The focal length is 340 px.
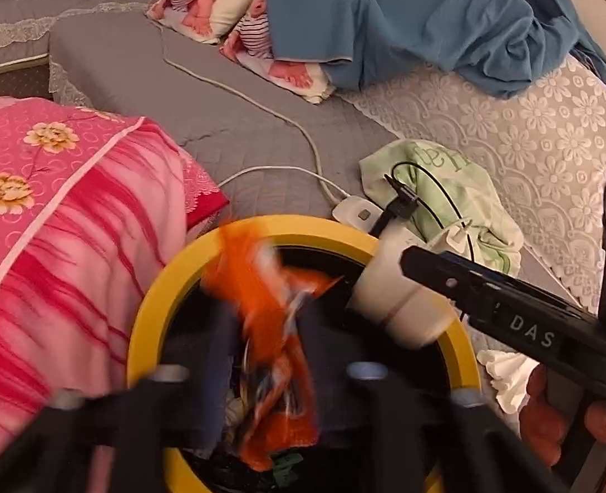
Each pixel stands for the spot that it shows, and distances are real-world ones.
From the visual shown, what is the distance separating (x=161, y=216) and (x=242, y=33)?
0.78 meters

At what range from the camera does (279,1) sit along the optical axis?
754 mm

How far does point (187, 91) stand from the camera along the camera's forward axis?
0.63m

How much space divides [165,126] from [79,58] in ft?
1.46

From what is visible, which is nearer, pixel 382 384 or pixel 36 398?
pixel 382 384

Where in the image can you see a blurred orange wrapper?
(264,318)

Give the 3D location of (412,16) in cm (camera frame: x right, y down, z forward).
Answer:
(30.1, -58.0, 71.0)

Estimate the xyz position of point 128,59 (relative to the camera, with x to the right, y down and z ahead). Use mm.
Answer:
(-414, -449, 659)

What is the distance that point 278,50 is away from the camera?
758 mm

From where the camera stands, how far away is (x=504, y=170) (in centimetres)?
71.4

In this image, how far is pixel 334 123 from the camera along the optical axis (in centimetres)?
74.1

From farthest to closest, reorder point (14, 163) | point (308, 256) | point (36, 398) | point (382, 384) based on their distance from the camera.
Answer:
point (308, 256), point (14, 163), point (36, 398), point (382, 384)

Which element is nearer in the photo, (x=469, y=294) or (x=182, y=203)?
(x=469, y=294)

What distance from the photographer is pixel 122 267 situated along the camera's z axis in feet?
0.73

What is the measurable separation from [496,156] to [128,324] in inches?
32.32

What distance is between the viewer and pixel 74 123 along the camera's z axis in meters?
0.24

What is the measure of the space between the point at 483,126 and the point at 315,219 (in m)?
0.65

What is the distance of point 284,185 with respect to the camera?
49.8cm
